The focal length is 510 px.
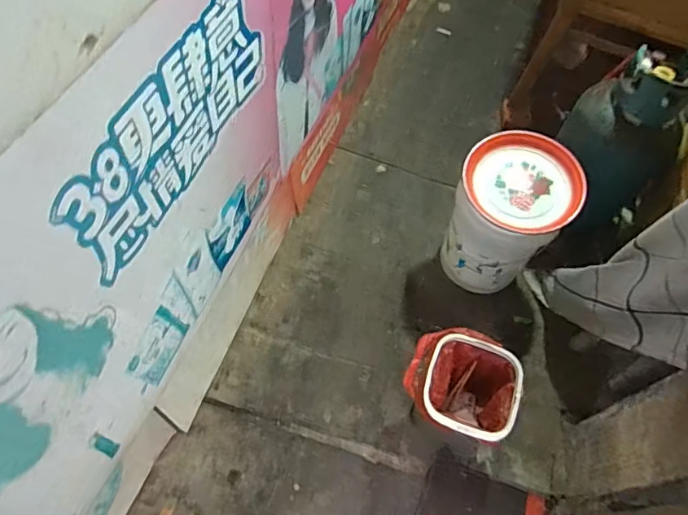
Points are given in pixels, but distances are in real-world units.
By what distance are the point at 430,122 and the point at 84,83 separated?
1667 mm

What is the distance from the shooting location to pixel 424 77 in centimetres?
222.0

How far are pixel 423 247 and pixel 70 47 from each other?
135.4cm

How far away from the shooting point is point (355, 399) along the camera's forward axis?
149.1 cm

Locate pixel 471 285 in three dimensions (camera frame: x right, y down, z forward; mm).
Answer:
(416, 93, 1649)

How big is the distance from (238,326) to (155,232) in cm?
68.8

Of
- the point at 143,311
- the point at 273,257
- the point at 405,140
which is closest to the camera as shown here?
the point at 143,311

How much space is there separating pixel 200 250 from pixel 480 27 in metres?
1.873

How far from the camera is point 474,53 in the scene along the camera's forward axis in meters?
2.319

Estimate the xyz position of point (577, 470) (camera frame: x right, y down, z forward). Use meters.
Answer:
(0.611, 0.558, 1.325)

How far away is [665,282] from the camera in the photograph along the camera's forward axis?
1.189 metres

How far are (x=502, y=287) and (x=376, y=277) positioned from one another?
1.365 feet

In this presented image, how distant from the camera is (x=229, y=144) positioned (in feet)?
3.517

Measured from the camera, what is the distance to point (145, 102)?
29.48 inches

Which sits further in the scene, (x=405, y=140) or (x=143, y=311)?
(x=405, y=140)

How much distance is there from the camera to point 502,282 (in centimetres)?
165.0

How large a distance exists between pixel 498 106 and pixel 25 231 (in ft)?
6.461

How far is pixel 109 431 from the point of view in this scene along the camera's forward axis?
1008mm

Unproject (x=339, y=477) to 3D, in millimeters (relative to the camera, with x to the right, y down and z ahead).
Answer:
(-11, 600, 1383)

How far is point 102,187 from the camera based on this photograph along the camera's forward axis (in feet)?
2.382

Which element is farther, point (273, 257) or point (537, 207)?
point (273, 257)

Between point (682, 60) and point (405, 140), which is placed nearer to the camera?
point (682, 60)

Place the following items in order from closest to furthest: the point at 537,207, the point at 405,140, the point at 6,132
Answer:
1. the point at 6,132
2. the point at 537,207
3. the point at 405,140
